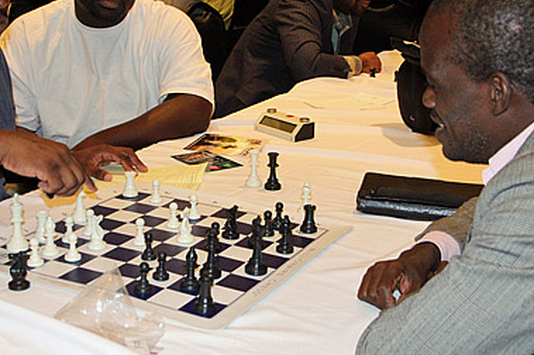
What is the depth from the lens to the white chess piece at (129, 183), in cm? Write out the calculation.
Opposite edges: (127, 171), (130, 198)
Real size parallel to the image plane ≈ 7.4 cm
Size in pixels = sqrt((130 - 127)^2 + (198 - 171)^2) = 27 px
Focal length ≈ 700 px
Distance = focal length * real size / size in pixels = 700 * 7.4 / 27 = 191.9 cm
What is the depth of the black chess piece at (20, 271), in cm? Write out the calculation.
Opposite edges: (18, 253), (20, 291)
Real size parallel to the image plane ≈ 7.8 cm
Size in pixels = sqrt((20 - 18)^2 + (291 - 253)^2) = 38 px
Distance = focal length * real size / size in pixels = 700 * 7.8 / 38 = 143.7 cm
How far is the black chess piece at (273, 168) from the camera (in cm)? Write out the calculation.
Opposite edges: (273, 151), (273, 191)
Real size parallel to the image plane ≈ 11.9 cm
Size in pixels = 191 - 151 = 40 px
Distance = focal length * real size / size in pixels = 700 * 11.9 / 40 = 208.2 cm
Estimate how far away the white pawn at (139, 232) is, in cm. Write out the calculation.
Opposite edges: (138, 218), (138, 246)
Real size parallel to the image plane ≈ 6.7 cm
Size in pixels = 246 - 218 = 28 px
Distance = focal length * real size / size in pixels = 700 * 6.7 / 28 = 167.5 cm
